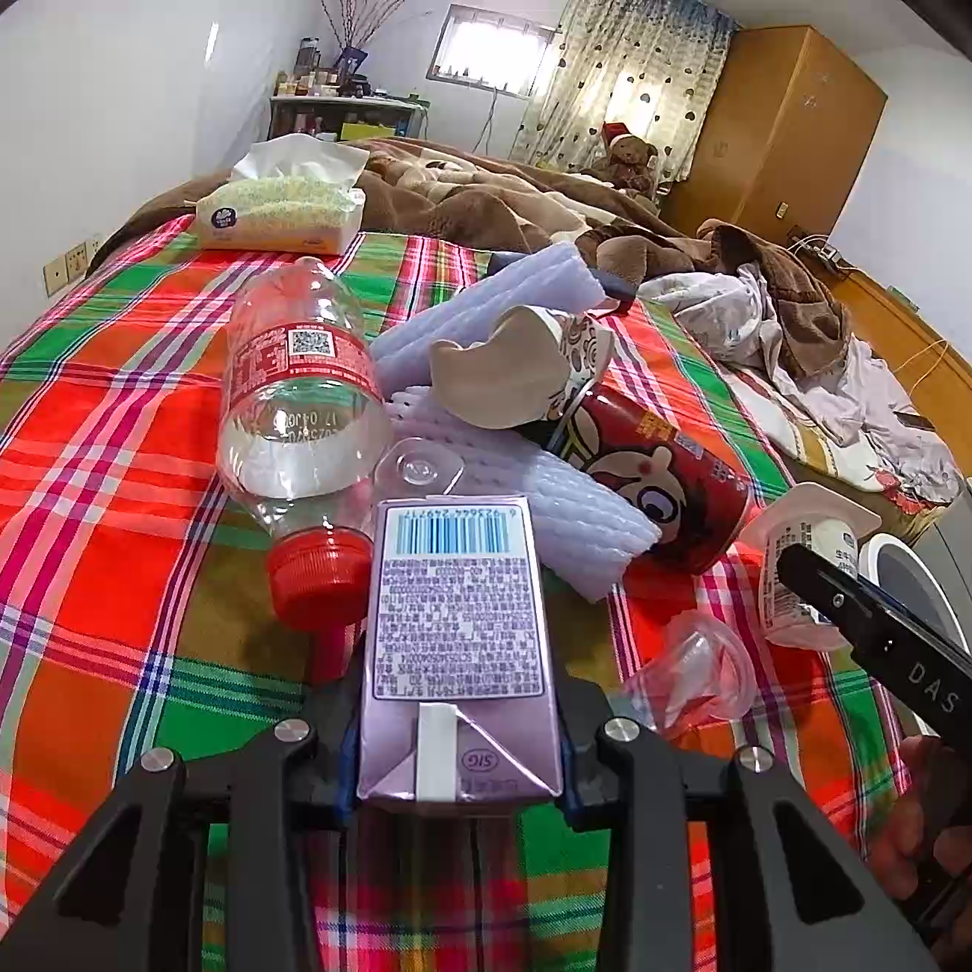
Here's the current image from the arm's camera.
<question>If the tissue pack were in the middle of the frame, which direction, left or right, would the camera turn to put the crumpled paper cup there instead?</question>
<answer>right</answer>
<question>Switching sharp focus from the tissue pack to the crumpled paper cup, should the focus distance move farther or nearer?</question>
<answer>nearer</answer>
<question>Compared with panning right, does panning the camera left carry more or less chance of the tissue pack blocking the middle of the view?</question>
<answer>more</answer>
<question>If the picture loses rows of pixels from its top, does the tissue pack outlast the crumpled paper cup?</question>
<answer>no</answer>
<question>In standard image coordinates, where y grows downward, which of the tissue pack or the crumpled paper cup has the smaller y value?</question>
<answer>the tissue pack</answer>
